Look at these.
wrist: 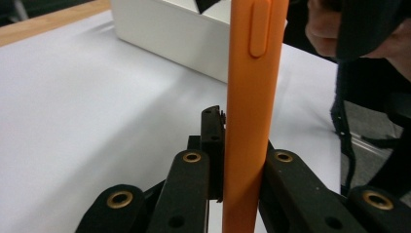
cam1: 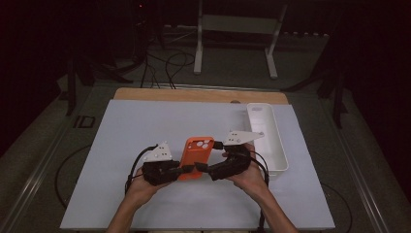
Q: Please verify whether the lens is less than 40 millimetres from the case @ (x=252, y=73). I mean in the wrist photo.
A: no
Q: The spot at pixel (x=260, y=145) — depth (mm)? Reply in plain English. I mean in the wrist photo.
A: Close to 70 millimetres.
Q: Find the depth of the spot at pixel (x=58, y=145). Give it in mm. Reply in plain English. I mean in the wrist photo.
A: It's roughly 220 millimetres from the lens.
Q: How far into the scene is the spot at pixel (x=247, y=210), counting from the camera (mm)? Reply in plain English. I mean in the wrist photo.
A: Somewhere near 80 millimetres.
